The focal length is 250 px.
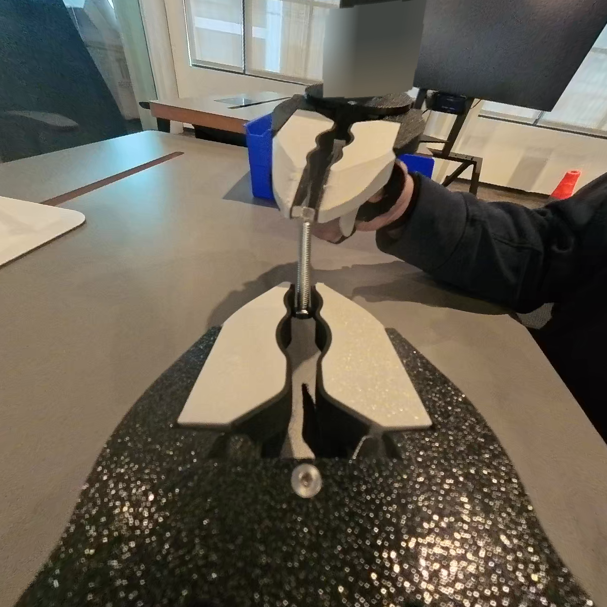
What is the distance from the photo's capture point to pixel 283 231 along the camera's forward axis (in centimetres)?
36.3

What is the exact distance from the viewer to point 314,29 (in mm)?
2976

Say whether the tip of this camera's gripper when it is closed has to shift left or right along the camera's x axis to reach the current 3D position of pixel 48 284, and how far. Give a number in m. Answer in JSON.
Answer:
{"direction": "left", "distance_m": 0.228}

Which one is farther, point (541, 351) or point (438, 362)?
point (541, 351)

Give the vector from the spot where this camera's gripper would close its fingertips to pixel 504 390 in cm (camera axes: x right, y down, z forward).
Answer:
(16.3, 8.0, 6.3)

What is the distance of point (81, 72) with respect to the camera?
0.92m

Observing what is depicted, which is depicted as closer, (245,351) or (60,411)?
(245,351)

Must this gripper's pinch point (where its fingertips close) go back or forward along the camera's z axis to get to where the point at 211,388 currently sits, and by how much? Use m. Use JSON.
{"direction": "back", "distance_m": 0.072}

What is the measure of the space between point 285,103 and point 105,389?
0.728 ft

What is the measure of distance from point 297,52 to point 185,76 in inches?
59.12

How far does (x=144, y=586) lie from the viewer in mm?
38

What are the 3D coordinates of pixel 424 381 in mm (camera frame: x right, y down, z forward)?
(36, 23, 75)

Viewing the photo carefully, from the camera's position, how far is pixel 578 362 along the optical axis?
0.734 feet

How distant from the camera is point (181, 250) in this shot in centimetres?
29.4

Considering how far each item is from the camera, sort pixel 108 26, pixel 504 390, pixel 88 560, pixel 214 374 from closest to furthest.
pixel 88 560 < pixel 214 374 < pixel 504 390 < pixel 108 26

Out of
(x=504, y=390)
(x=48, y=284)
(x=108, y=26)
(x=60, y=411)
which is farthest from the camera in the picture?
(x=108, y=26)

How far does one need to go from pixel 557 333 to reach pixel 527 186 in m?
4.45

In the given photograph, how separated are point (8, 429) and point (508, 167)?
15.110 ft

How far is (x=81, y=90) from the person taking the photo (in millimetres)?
919

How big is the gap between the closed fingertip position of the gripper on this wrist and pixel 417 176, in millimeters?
189

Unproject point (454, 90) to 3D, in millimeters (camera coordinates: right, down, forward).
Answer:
(1249, -1756, 2103)

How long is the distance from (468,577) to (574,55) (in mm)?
3249

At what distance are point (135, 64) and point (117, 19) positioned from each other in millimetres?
358

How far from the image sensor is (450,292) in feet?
1.00

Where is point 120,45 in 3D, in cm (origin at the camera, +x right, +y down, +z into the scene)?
(-209.5, -295.7, 291.7)

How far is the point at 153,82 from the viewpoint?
3243 millimetres

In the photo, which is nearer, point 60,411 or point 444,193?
point 60,411
